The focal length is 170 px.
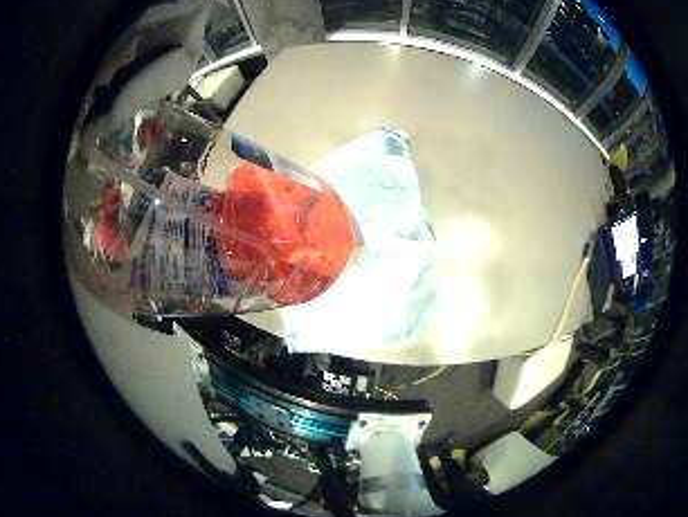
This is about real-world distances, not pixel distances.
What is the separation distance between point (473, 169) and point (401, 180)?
0.649 feet

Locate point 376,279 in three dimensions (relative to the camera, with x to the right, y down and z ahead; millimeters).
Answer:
(56, 39, 301)

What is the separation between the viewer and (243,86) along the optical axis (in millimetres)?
1043

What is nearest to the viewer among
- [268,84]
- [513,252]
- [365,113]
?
[513,252]

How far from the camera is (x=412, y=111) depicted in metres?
0.293

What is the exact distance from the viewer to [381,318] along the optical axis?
11.81 inches

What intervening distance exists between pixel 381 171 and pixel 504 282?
0.349 metres

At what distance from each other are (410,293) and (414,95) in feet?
1.644

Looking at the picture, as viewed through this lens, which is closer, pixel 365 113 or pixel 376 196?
pixel 376 196

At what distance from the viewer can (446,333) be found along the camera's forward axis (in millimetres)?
288

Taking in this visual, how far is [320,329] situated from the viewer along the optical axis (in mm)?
317

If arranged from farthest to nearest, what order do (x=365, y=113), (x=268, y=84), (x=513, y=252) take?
(x=268, y=84)
(x=365, y=113)
(x=513, y=252)

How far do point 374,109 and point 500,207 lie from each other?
392 mm

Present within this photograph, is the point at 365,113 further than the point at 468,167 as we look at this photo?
Yes

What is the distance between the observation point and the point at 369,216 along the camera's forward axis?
27.0 cm

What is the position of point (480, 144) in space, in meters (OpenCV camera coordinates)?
(0.334, -0.262, 0.267)

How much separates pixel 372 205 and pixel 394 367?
1.045 metres

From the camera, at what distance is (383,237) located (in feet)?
0.914

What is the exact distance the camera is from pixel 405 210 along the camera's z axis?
0.878 feet

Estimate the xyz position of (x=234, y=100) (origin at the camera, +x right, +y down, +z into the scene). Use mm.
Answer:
(-1212, -1465, 1058)

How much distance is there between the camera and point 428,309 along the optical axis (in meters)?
0.264

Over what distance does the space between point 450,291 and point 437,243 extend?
3.76 inches
